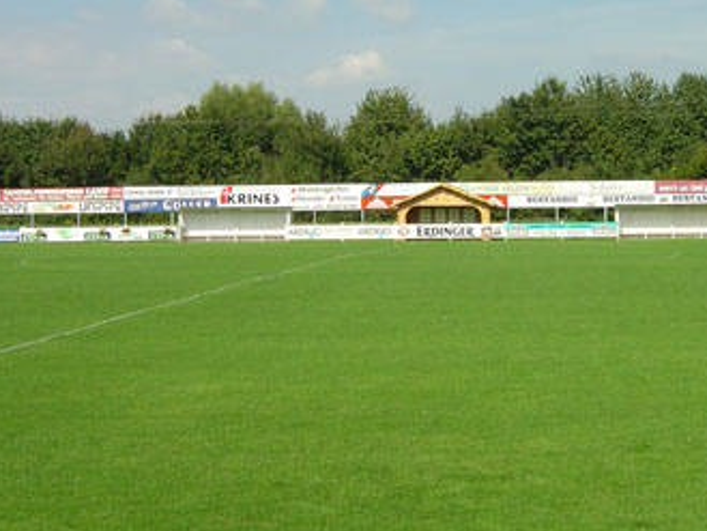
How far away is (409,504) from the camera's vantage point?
6.90 metres

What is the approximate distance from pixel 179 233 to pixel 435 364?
5404 cm

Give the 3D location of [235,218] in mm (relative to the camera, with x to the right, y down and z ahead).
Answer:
(-7369, -2982, 66429)

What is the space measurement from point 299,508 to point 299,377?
546 centimetres

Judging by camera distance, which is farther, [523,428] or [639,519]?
[523,428]

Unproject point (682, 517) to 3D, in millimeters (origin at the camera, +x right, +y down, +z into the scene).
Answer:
(2039, 1564, 6334)

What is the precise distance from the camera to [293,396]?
11112mm

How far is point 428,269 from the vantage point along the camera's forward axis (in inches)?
1278

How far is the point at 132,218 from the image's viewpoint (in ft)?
236

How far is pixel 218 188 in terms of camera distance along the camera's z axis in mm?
66046

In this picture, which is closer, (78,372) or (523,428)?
(523,428)

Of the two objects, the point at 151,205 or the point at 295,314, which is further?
the point at 151,205

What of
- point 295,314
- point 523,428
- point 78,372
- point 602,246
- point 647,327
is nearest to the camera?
point 523,428

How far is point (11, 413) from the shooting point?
10.7 m

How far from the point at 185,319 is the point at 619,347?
8.44 meters

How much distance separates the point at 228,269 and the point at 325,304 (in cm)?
1298

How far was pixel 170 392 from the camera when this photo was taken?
11622 mm

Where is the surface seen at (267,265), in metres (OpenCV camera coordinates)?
(-2.94, 0.00, 36.47)

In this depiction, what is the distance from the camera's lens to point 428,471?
7.73m

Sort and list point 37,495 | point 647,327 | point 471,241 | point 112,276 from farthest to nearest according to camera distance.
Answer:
point 471,241, point 112,276, point 647,327, point 37,495

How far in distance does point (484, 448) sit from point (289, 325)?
9.63 meters

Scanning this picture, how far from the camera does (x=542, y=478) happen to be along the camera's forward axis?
292 inches

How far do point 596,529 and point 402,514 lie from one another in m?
1.24
